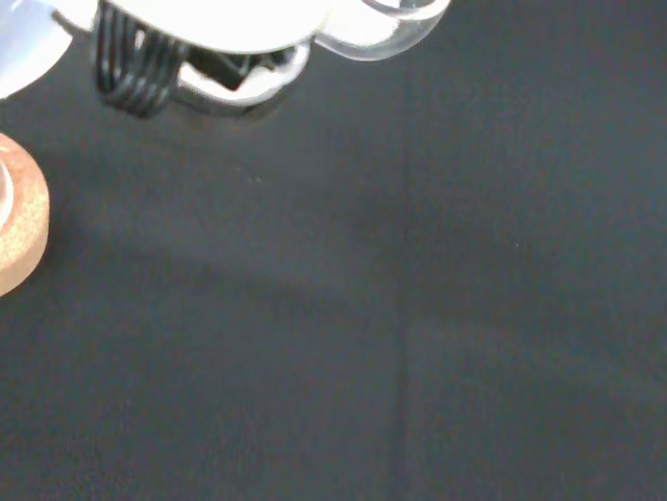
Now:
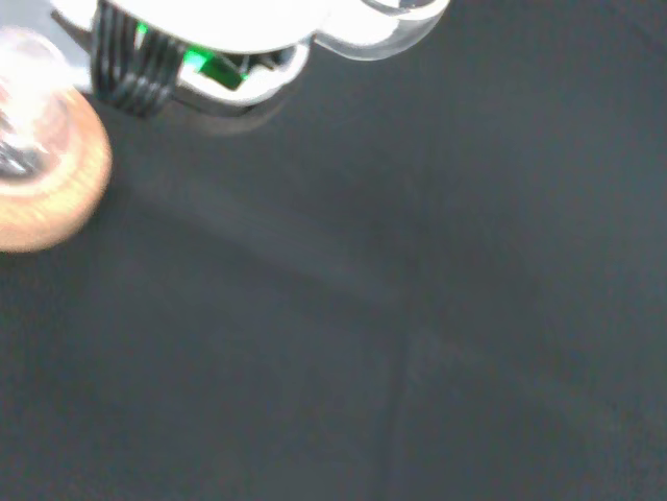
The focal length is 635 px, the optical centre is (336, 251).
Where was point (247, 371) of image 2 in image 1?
[233, 394]
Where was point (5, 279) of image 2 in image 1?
out of view
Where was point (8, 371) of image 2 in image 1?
out of view
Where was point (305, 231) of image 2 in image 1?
[279, 240]
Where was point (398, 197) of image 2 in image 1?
[376, 190]
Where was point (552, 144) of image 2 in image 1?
[539, 109]
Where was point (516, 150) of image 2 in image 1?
[499, 122]
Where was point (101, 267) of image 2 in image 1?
[60, 311]
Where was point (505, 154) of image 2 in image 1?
[488, 128]
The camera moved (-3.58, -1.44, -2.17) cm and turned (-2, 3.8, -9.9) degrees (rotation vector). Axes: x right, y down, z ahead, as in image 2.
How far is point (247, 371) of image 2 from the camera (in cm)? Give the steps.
In image 1: (233, 394)
Lens distortion: small
Without the rotation = (233, 394) rotated by (2, -3.8, 9.9) degrees = (169, 349)
Shift in x = 169 − 247 = -78 px
Pixels from centre = 169 − 336 = -167 px
Depth = (focal length × move right − pixels from centre × move ahead) / shift = (635 × (-3.58) − (-167) × (-2.17)) / (-78) = (-2273.3 − 362.39) / (-78) = -2635.69 / (-78) = 33.8 cm
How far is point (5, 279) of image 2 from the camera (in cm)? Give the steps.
In image 1: out of view, so can't triangulate
Depth by eye ≈ 28.8 cm
